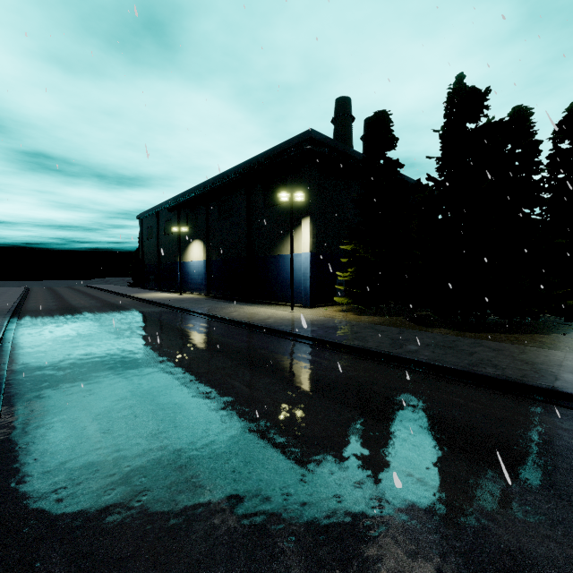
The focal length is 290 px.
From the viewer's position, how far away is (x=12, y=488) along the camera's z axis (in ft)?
15.3

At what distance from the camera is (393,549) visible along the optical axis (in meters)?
3.60

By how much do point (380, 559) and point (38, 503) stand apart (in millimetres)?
4975

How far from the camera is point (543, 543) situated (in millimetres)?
3662

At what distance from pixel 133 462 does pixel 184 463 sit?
952 mm

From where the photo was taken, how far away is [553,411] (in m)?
7.12

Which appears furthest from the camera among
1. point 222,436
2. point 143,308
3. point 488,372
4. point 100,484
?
point 143,308

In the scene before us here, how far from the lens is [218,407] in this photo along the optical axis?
739 cm

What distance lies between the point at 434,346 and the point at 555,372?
12.7 ft

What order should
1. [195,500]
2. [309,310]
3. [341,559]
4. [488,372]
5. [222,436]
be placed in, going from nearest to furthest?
[341,559]
[195,500]
[222,436]
[488,372]
[309,310]

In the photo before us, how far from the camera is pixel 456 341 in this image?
13188 millimetres

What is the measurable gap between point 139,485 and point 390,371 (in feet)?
26.6

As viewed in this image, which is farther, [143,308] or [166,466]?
[143,308]

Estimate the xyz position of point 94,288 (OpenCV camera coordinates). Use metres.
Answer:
(-41.52, 0.48, 61.94)

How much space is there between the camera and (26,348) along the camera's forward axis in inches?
522

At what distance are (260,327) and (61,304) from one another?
2713 centimetres

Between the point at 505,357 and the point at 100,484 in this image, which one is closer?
the point at 100,484

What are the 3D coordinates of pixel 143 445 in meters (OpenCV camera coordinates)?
(-2.89, 3.22, 5.80)

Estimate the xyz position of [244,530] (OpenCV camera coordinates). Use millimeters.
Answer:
(-563, 3298, 3873)

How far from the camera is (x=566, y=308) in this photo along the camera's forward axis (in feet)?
60.5

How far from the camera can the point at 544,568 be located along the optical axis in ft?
11.0

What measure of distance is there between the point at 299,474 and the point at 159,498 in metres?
2.25
